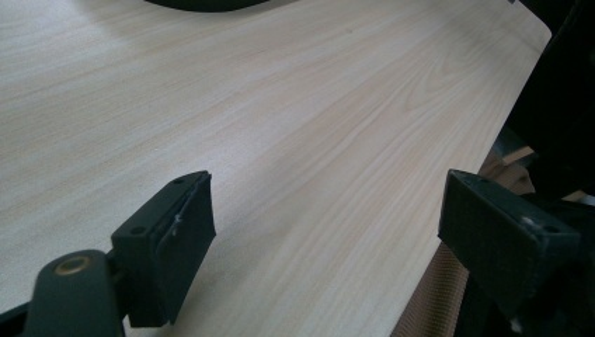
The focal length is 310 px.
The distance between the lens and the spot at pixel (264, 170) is 16.0 cm.
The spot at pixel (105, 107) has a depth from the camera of 14.3 cm.
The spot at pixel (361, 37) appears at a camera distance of 25.3 cm.
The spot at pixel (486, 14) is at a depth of 39.0 cm.
